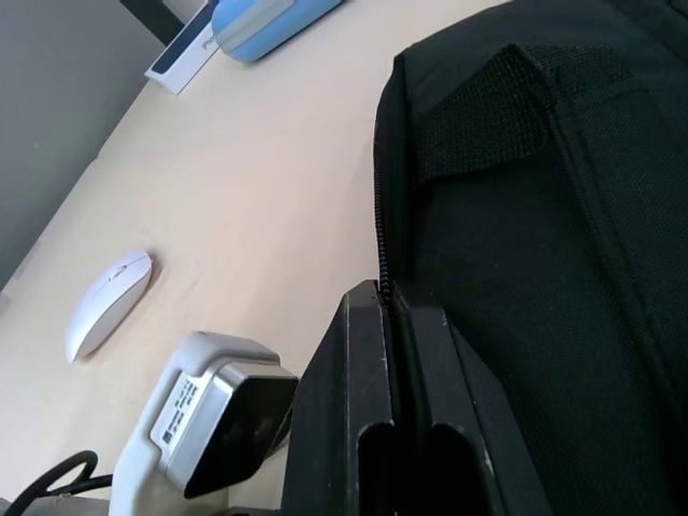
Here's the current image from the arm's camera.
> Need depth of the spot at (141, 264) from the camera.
Roughly 347 mm from the viewpoint.
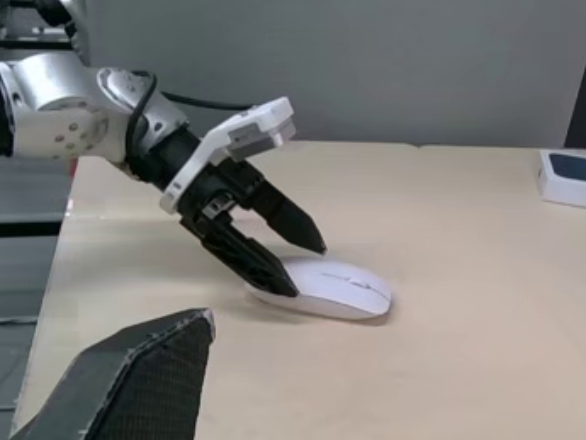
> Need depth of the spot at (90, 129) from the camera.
Roughly 479 mm from the viewpoint.
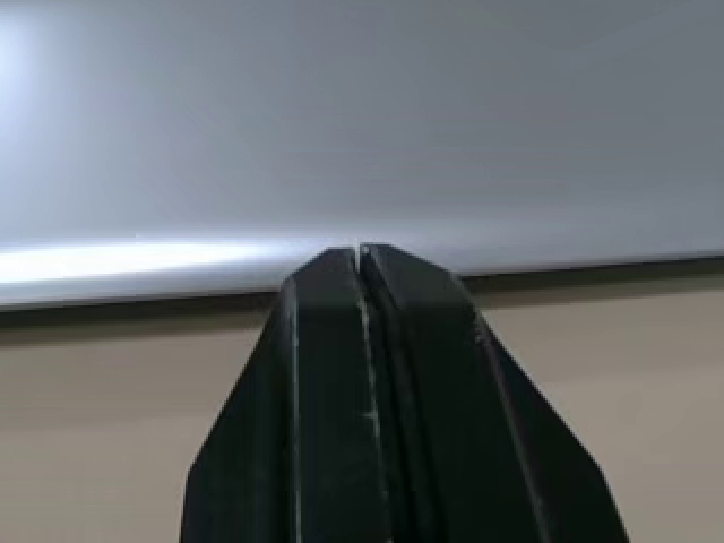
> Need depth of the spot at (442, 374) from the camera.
Roughly 72 mm from the viewpoint.
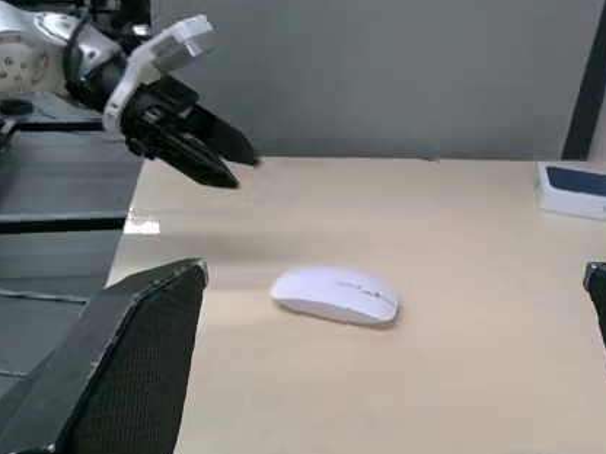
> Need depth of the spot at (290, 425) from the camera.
Roughly 362 mm from the viewpoint.
